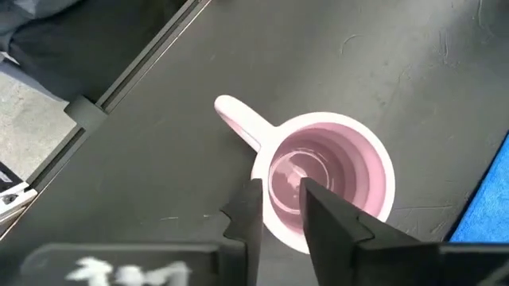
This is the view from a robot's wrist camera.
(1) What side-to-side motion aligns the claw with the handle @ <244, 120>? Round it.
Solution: 2 centimetres left.
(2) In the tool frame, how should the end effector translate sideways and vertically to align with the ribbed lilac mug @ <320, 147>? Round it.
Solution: 4 centimetres right, then 2 centimetres down.
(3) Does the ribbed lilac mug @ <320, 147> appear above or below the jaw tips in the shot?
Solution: Above.
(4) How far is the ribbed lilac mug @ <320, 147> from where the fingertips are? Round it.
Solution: 11 centimetres.
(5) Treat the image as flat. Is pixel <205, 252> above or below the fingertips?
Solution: Below.
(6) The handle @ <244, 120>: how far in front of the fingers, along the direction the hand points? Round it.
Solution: 6 centimetres.
